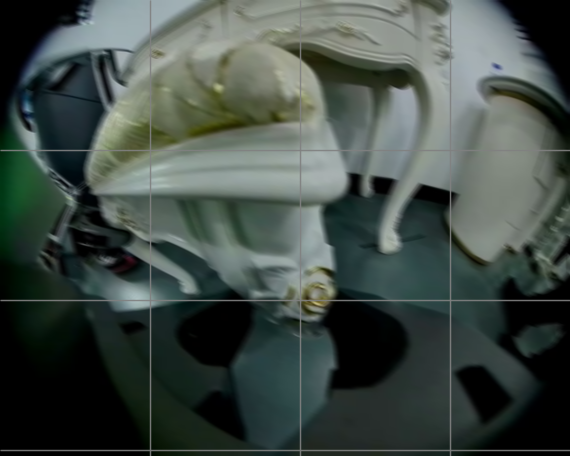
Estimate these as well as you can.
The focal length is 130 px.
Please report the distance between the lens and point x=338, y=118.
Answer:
Approx. 16.8 inches
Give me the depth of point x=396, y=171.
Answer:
Approx. 15.5 inches
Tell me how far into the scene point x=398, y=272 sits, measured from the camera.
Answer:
Approx. 13.4 inches
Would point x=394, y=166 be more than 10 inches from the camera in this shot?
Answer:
Yes
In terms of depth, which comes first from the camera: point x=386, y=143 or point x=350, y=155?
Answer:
Point x=386, y=143
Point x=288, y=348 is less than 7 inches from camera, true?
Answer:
No
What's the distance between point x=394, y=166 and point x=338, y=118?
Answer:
Approx. 10.9 inches
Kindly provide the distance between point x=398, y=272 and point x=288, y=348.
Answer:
Approx. 15.1 inches
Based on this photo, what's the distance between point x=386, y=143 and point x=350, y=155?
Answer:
Approx. 6.1 inches
